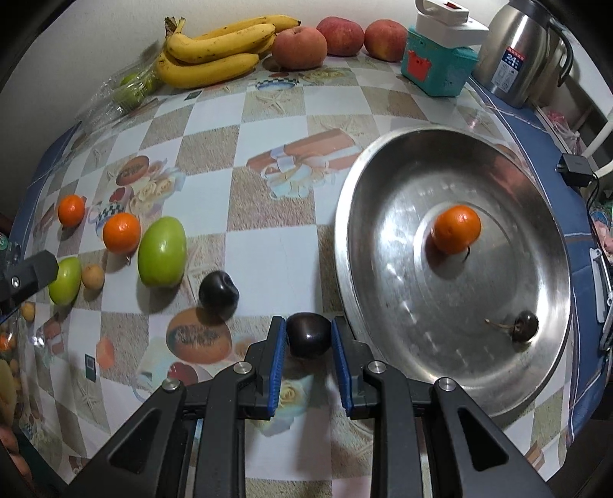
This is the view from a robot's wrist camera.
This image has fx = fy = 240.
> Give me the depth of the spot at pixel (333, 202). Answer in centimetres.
16.8
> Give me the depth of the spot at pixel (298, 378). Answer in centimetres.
13.4
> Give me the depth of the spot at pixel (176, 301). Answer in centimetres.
15.1
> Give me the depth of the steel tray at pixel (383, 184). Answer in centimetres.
15.5
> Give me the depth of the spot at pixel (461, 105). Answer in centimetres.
20.9
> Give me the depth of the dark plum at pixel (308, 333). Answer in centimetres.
12.0
